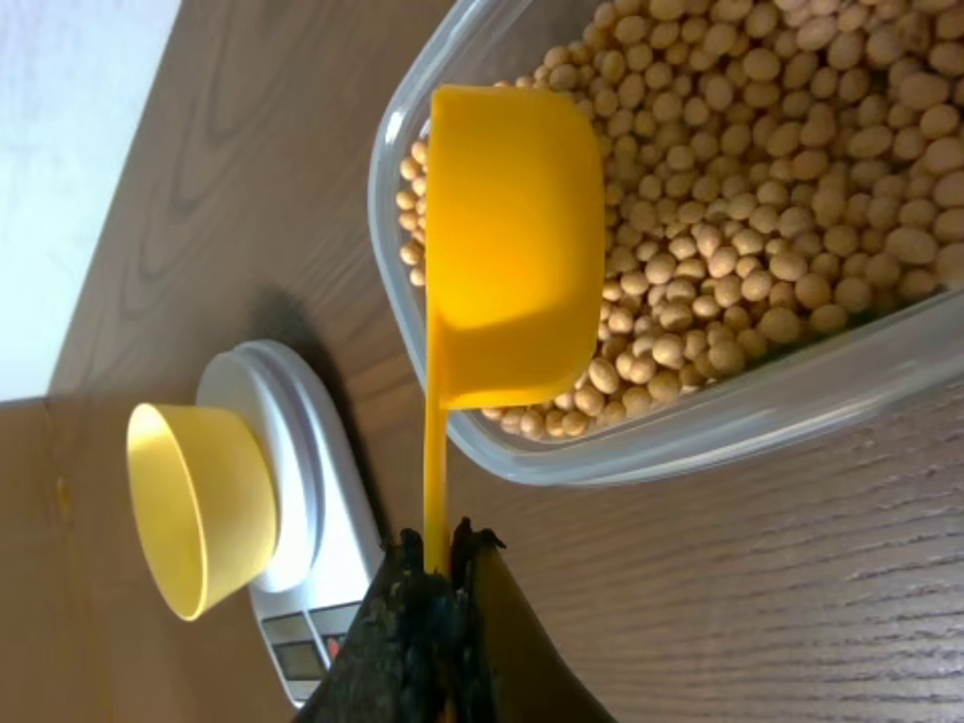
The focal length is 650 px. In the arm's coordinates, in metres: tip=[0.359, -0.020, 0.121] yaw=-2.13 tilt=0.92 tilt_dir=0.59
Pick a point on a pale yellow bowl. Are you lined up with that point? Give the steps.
Pale yellow bowl: at (201, 491)
Where the gripper would land, going straight down: (793, 454)
Gap right in the picture ≈ -0.229 m
Gap up in the picture ≈ -0.050 m
Picture right, in the arm's axes = (cos(yaw), sin(yaw)) = (cos(-2.13), sin(-2.13)) = (-0.531, -0.848)
Picture up, in the arm's axes = (-sin(yaw), cos(yaw)) = (0.848, -0.531)
Move = gap right × picture right + gap up × picture up = -0.229 × (-0.531, -0.848) + (-0.050) × (0.848, -0.531) = (0.079, 0.221) m
Goal = tip + move = (0.359, -0.020) + (0.079, 0.221) = (0.438, 0.201) m
Length of the move = √(0.079² + 0.221²) = 0.235 m
Lined up (within 0.02 m)? 0.235 ≥ 0.02, so no
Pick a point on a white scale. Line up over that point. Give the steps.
White scale: at (260, 382)
Where the gripper would land, going straight down: (793, 454)
Gap right in the picture ≈ -0.248 m
Gap up in the picture ≈ -0.003 m
Picture right, in the arm's axes = (cos(yaw), sin(yaw)) = (cos(-2.13), sin(-2.13)) = (-0.531, -0.848)
Picture up, in the arm's axes = (-sin(yaw), cos(yaw)) = (0.848, -0.531)
Move = gap right × picture right + gap up × picture up = -0.248 × (-0.531, -0.848) + (-0.003) × (0.848, -0.531) = (0.129, 0.212) m
Goal = tip + move = (0.359, -0.020) + (0.129, 0.212) = (0.488, 0.192) m
Length of the move = √(0.129² + 0.212²) = 0.248 m
Lined up already (within 0.02 m)? 0.248 ≥ 0.02, so no
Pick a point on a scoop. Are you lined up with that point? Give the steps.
Scoop: at (515, 223)
Where the gripper would land, going straight down: (793, 454)
Gap right in the picture ≈ -0.002 m
Gap up in the picture ≈ 0.056 m
Picture right, in the arm's axes = (cos(yaw), sin(yaw)) = (cos(-2.13), sin(-2.13)) = (-0.531, -0.848)
Picture up, in the arm's axes = (-sin(yaw), cos(yaw)) = (0.848, -0.531)
Move = gap right × picture right + gap up × picture up = -0.002 × (-0.531, -0.848) + 0.056 × (0.848, -0.531) = (0.049, -0.028) m
Goal = tip + move = (0.359, -0.020) + (0.049, -0.028) = (0.408, -0.048) m
Length of the move = √(0.049² + (-0.028)²) = 0.056 m
Lined up (within 0.02 m)? 0.056 ≥ 0.02, so no
